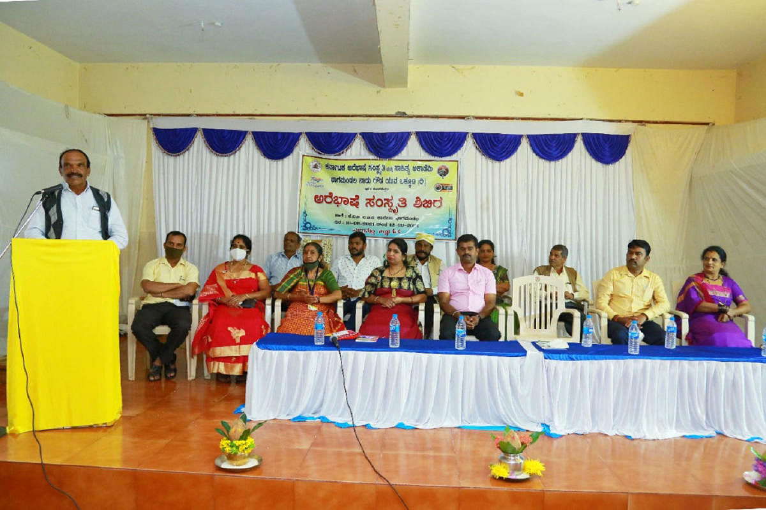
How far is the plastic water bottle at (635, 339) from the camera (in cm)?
364.8
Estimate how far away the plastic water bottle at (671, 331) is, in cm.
391.4
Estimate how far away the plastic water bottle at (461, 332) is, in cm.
371.9
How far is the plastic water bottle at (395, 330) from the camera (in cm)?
368.4
